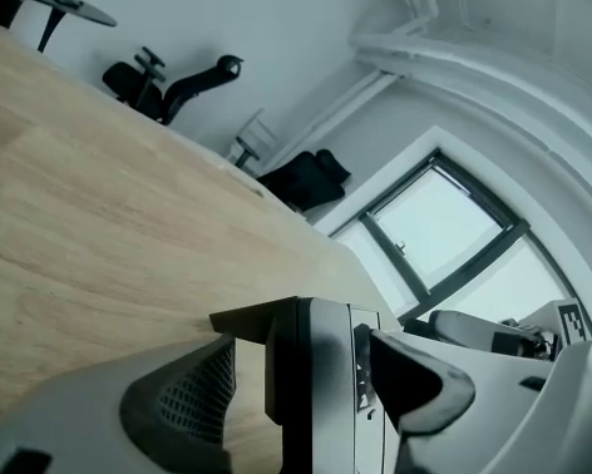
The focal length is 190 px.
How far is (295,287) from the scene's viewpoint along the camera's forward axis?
0.938 feet

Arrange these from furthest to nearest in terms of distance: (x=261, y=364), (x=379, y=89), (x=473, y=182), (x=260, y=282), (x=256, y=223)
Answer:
(x=379, y=89) > (x=473, y=182) > (x=256, y=223) > (x=260, y=282) > (x=261, y=364)

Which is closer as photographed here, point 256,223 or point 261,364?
point 261,364

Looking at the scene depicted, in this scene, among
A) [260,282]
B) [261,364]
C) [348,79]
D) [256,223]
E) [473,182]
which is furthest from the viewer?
[348,79]

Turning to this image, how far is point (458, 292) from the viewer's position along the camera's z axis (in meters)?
0.974

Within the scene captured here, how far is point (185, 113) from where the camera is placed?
1405 millimetres

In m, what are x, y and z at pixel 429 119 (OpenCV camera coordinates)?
(1.043, -0.933, 1.170)

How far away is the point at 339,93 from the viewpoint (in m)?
1.739

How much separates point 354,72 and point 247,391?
2.470m

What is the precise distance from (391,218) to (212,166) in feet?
4.950

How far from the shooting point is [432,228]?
126.1 centimetres

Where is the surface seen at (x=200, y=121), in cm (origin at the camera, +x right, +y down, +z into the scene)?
(-89.6, -108.5, 151.5)

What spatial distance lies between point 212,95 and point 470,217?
91.47 inches

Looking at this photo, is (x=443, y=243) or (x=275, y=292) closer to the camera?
(x=275, y=292)

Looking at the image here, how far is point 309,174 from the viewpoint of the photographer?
1.436 metres

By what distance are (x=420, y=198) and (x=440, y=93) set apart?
887 millimetres

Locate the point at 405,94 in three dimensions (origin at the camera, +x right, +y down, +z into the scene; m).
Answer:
(1.007, -1.331, 1.373)

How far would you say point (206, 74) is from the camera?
1.084 m

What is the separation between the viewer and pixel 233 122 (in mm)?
1647

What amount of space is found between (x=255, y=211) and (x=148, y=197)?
20.1cm

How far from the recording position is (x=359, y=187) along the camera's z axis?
1.388 meters

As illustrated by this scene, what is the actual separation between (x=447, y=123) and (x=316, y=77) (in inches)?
50.18

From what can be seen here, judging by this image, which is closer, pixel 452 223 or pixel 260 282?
pixel 260 282
